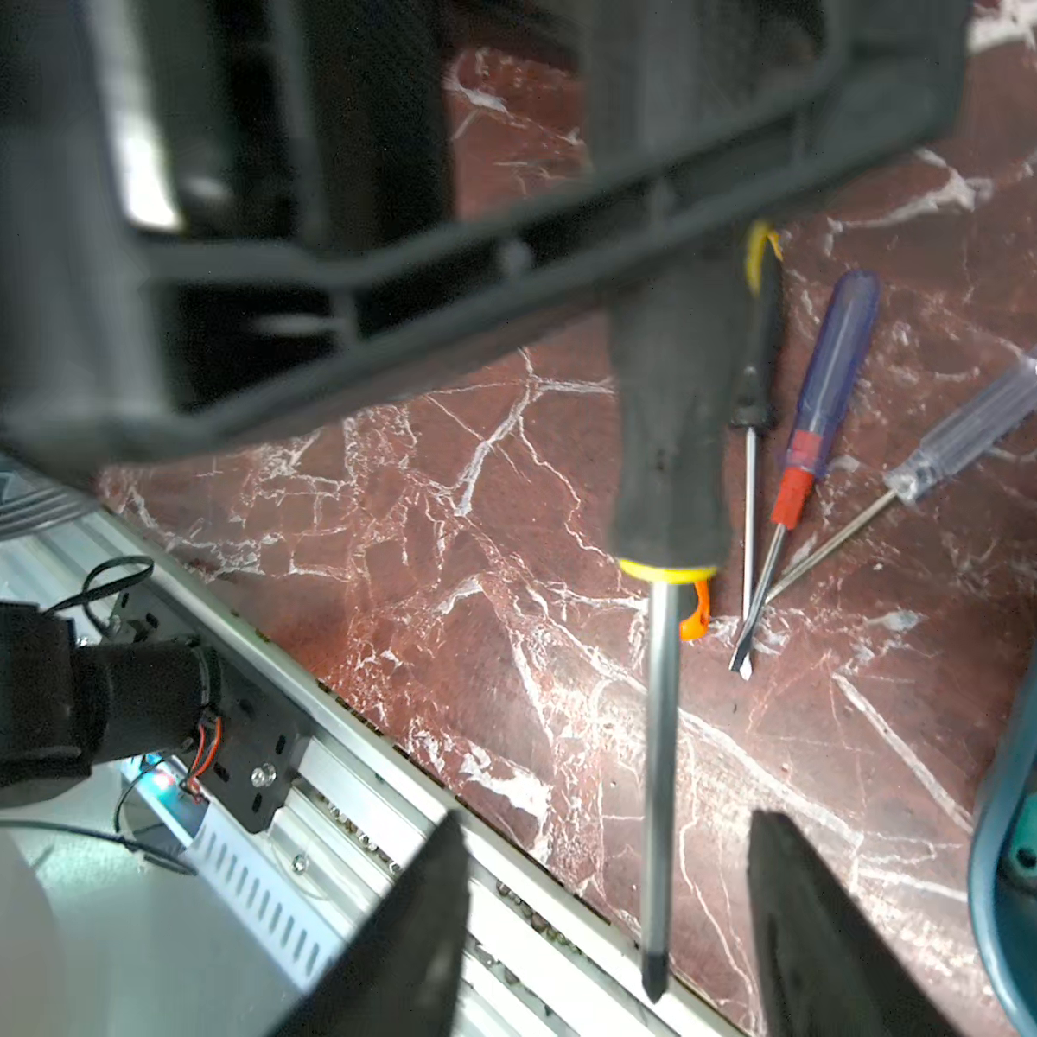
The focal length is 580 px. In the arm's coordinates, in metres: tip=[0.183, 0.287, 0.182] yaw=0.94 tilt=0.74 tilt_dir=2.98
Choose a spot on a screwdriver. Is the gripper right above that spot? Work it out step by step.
Screwdriver: at (854, 308)
Going straight down, the gripper lands at: (760, 711)
Error right in the image ≈ 0.046 m
Error up in the image ≈ 0.155 m
Image right, in the arm's axes = (cos(yaw), sin(yaw)) = (cos(0.94), sin(0.94)) = (0.590, 0.808)
Image up, in the arm's axes = (-sin(yaw), cos(yaw)) = (-0.808, 0.590)
Move = error right * image right + error up * image up = 0.046 * (0.590, 0.808) + 0.155 * (-0.808, 0.590) = (-0.098, 0.129) m
New position = tip + move = (0.183, 0.287) + (-0.098, 0.129) = (0.085, 0.416) m
Length of the move = sqrt((-0.098)^2 + 0.129^2) = 0.162 m
Lined up (within 0.02 m)? 0.162 >= 0.02, so no
